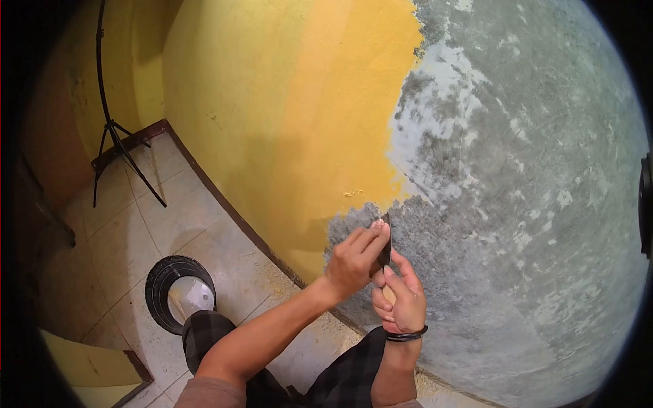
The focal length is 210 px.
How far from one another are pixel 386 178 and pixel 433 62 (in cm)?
18.3

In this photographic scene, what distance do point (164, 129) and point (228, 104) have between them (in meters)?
0.966

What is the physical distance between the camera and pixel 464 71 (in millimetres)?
164

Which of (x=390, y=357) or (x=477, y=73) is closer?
(x=477, y=73)

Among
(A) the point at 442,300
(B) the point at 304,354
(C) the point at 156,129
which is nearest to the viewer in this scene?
(A) the point at 442,300

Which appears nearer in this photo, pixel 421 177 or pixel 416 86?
pixel 416 86

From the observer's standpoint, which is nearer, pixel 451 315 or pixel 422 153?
pixel 422 153

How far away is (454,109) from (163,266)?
0.756 meters

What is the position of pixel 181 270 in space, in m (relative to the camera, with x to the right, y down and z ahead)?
(-0.478, 0.203, 0.498)

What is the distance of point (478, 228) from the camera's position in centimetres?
25.3

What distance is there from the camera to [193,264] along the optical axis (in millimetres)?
502

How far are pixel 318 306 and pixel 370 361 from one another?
21.0cm

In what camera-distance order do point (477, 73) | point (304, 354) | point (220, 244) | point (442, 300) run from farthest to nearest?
1. point (220, 244)
2. point (304, 354)
3. point (442, 300)
4. point (477, 73)

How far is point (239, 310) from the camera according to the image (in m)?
0.648

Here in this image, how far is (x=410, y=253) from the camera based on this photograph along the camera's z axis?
0.358m

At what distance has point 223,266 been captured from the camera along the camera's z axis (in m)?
0.718

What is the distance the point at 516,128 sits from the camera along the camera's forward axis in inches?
6.22

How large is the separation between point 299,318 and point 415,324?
6.82 inches

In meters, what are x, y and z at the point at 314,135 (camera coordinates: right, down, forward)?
(-0.035, -0.122, 0.348)

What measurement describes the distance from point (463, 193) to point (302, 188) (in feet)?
1.045

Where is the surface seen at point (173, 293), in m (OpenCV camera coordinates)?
(-0.525, 0.287, 0.485)

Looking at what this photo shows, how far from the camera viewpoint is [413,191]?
0.294 meters

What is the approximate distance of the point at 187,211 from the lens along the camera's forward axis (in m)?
0.779
